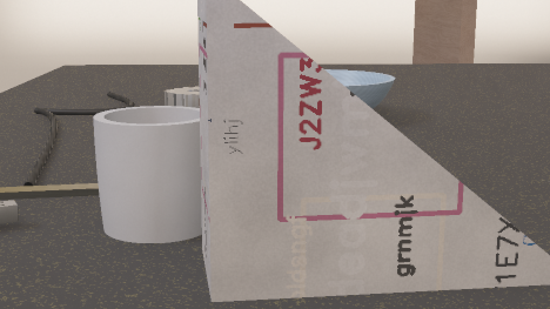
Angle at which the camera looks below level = 12°
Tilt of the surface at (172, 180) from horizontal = 88°
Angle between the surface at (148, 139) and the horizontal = 90°
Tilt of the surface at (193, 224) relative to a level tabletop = 85°
